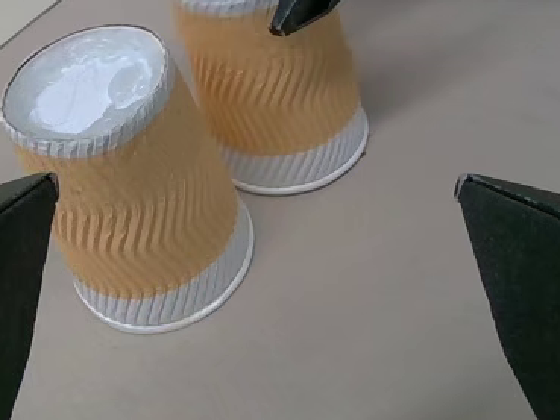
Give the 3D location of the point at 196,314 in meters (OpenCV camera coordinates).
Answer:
(-0.029, 0.036, 0.213)

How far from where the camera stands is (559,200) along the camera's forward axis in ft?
0.287

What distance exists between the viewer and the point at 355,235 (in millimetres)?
227

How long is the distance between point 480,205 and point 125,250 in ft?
0.382

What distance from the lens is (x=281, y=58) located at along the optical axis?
198 mm

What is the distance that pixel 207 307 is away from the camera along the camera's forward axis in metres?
0.215

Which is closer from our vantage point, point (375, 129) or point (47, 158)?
point (47, 158)

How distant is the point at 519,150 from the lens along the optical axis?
240 mm

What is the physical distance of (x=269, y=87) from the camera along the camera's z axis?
0.671 feet

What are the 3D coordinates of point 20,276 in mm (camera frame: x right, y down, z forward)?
(-36, 9, 82)

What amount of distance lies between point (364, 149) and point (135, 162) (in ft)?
0.372

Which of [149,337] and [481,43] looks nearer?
[149,337]

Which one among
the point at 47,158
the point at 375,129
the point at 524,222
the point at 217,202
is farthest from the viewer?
the point at 375,129

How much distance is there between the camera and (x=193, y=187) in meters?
0.186

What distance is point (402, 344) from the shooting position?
0.652ft

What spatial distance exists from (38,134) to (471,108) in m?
0.175

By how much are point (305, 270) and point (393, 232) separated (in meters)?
0.035

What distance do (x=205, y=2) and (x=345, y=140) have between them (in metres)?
0.081

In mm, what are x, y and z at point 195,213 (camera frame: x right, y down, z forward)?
(-27, 1, 191)

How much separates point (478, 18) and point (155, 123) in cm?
19.1

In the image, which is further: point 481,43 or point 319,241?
point 481,43

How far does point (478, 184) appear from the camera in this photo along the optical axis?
0.332 ft

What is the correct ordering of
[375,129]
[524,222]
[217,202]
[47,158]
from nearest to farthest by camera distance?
[524,222] → [47,158] → [217,202] → [375,129]
